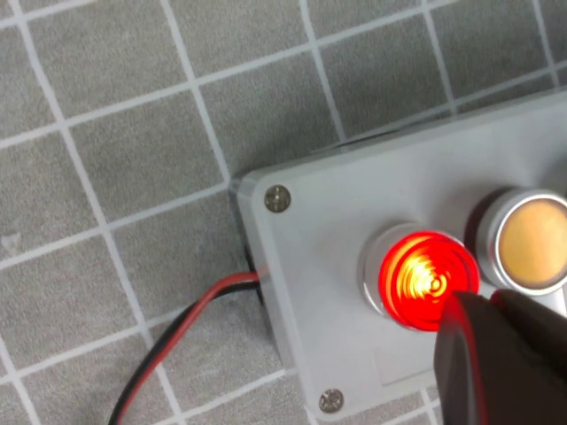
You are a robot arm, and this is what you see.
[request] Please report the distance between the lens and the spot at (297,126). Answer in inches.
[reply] 8
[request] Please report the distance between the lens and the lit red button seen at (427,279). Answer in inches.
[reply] 5
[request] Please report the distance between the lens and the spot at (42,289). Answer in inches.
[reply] 7
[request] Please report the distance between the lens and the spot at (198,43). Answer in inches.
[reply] 8
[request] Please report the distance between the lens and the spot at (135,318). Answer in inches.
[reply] 8
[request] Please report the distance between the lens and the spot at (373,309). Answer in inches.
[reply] 6
